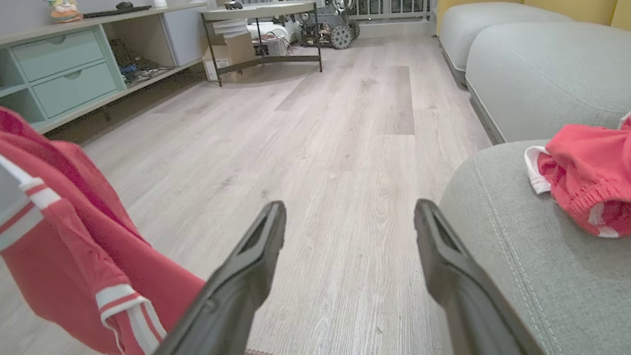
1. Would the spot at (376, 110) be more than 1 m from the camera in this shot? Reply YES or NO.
YES
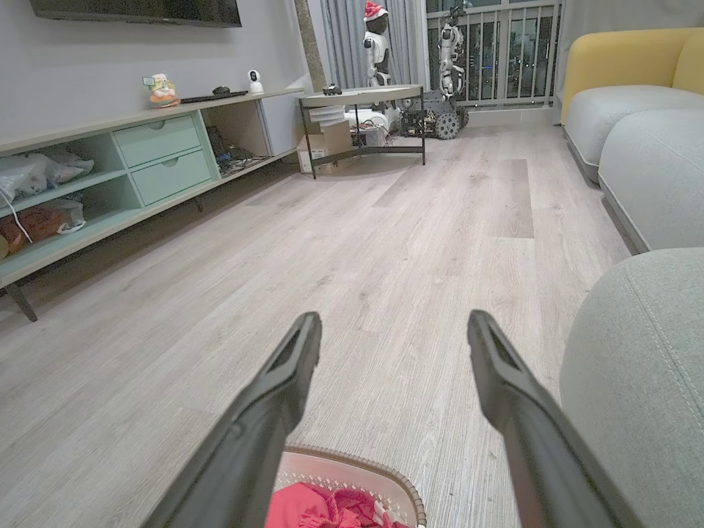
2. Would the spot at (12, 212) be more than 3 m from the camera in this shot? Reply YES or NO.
NO
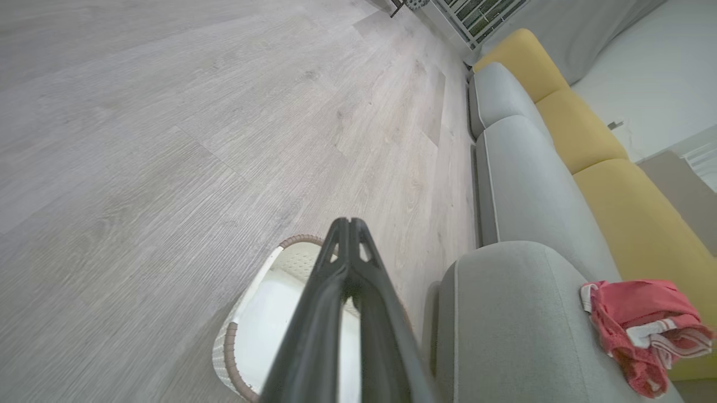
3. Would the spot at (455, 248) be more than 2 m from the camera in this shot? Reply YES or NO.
NO
